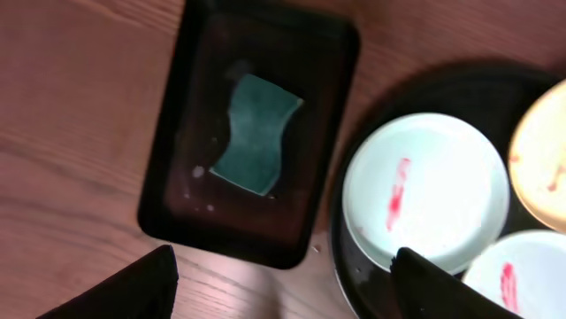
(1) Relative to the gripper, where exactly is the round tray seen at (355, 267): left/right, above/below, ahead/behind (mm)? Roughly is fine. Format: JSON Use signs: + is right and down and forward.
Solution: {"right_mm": 83, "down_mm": 191, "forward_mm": 179}
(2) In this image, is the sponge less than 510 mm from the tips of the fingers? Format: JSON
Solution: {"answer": true}
